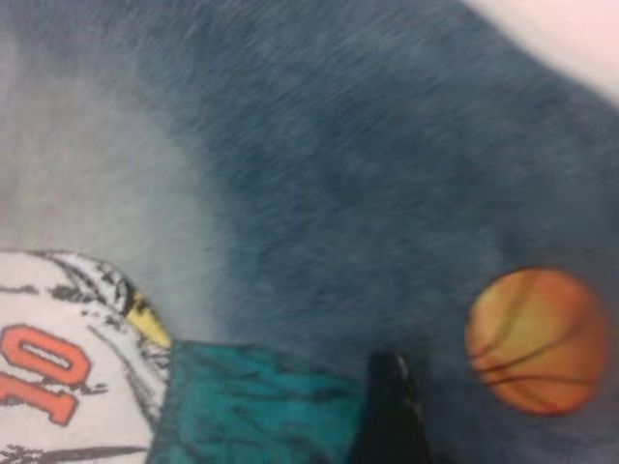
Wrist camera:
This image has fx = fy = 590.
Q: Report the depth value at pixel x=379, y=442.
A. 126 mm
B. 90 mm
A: B. 90 mm
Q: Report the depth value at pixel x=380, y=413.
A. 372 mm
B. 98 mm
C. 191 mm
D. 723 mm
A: B. 98 mm
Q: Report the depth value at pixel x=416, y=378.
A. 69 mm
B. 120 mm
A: B. 120 mm
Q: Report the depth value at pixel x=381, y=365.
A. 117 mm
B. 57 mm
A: A. 117 mm
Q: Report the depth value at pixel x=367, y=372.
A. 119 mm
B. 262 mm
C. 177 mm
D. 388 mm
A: A. 119 mm
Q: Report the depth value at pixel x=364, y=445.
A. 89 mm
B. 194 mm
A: A. 89 mm
